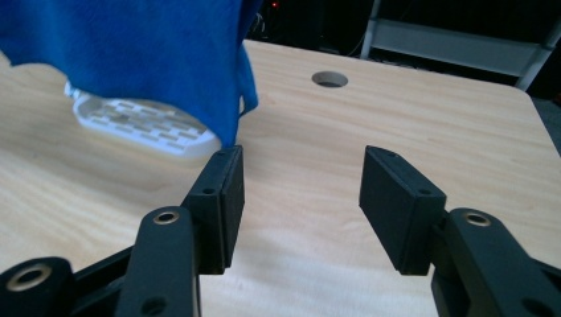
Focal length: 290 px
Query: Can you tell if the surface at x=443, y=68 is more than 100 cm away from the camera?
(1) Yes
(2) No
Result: 1
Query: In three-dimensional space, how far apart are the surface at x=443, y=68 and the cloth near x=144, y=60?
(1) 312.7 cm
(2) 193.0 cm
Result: 2
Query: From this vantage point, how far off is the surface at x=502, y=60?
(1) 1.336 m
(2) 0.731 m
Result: 1
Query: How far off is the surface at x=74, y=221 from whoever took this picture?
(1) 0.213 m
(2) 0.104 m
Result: 1
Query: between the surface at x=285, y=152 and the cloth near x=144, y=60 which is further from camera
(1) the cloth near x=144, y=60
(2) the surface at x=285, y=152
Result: 2
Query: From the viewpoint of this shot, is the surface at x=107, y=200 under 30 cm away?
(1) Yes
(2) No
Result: 1
